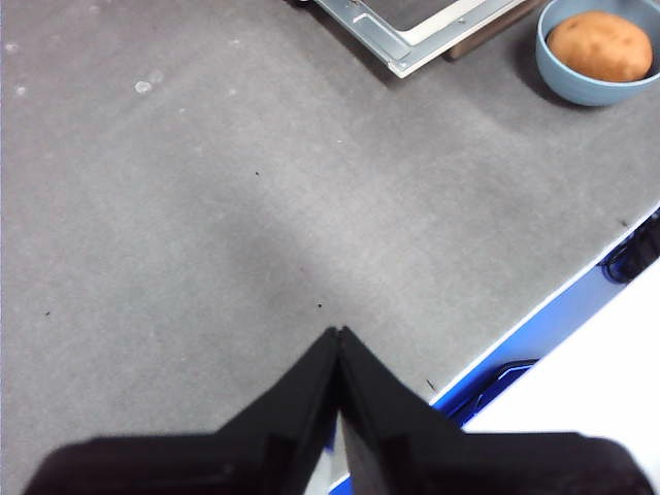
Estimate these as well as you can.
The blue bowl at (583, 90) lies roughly forty centimetres from the fingertips.
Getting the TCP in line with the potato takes twenty-three centimetres right and nine centimetres up.
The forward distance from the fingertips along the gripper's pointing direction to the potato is thirty-five centimetres.
